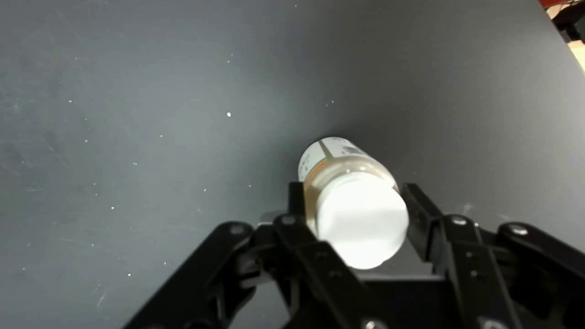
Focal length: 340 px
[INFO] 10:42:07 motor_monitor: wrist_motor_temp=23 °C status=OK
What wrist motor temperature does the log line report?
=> The log line reports a wrist motor temperature of 23 °C.
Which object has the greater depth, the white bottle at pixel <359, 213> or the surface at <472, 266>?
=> the white bottle at pixel <359, 213>
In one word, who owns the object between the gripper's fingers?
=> I can't tell who owns it from the photo.
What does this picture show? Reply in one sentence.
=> A black gripper is around a small bottle with a white cap, above a dark grey surface dotted with small white specks.
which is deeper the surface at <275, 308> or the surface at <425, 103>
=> the surface at <275, 308>
